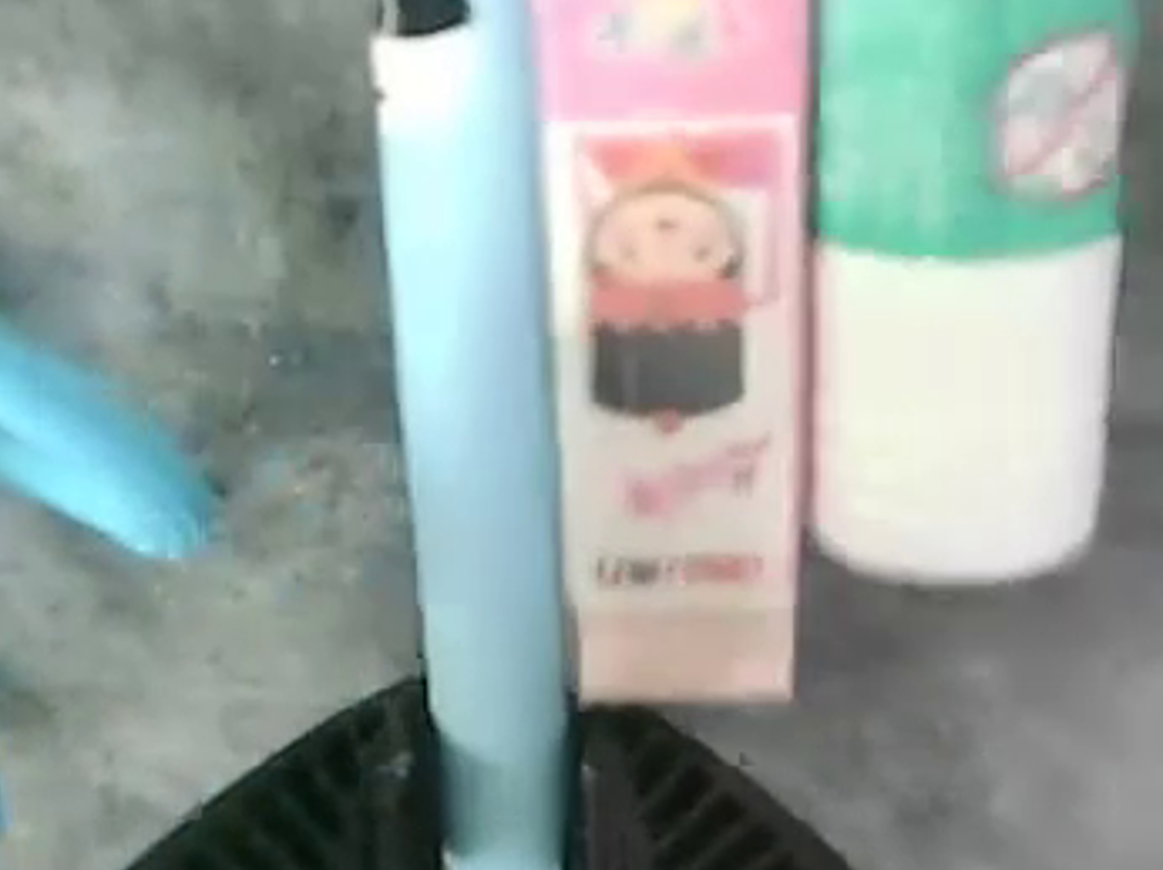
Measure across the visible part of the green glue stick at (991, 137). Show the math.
Physical span ≈ 2.0 cm
Edge pixels: (818, 137), (1124, 137)
Span in the image = 1124 - 818 = 306 px
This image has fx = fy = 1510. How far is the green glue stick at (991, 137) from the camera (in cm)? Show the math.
Distance from the camera = focal length * physical span / span in the image = 1510 * 2.0 / 306 = 9.9 cm
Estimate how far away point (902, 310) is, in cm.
10.0
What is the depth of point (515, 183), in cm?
9.8
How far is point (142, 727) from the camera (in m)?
0.133
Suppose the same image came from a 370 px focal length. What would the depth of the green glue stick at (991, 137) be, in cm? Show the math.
Distance from the camera = focal length * physical span / span in the image = 370 * 2.0 / 306 = 2.4 cm
